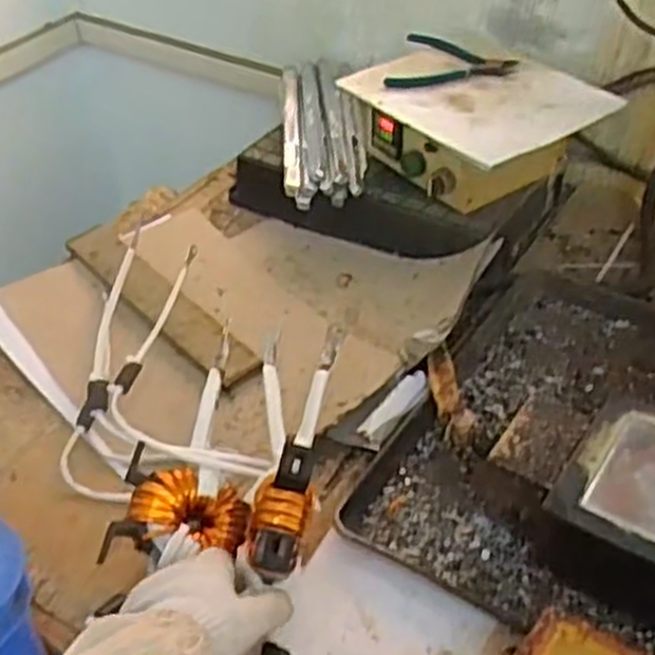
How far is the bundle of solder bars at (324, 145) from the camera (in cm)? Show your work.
Edge pixels: (327, 63), (332, 204)
Physical size parallel to the image plane ≈ 17.5 cm
Size in pixels = sqrt((332 - 327)^2 + (204 - 63)^2) = 141 px
Focal length ≈ 840 px
Distance = focal length * physical size / size in pixels = 840 * 17.5 / 141 = 104.3 cm
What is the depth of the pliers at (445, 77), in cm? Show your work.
Edge pixels: (384, 84), (518, 62)
Physical size parallel to the image plane ≈ 15.5 cm
Size in pixels = sqrt((518 - 384)^2 + (84 - 62)^2) = 136 px
Distance = focal length * physical size / size in pixels = 840 * 15.5 / 136 = 95.7 cm
